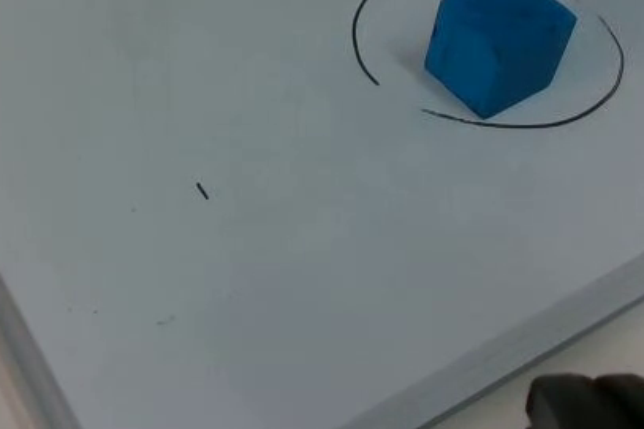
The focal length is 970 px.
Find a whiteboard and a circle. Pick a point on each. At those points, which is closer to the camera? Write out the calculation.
Whiteboard: at (252, 265), depth ~ 45.3 cm
Circle: at (396, 15), depth ~ 56.6 cm
Compare the depths: 45.3 < 56.6
Closer to the camera: whiteboard
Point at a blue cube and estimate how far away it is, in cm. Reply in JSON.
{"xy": [500, 34], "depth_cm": 47.8}
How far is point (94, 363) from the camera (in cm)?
42.0
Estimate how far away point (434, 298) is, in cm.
44.1
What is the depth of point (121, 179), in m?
0.486
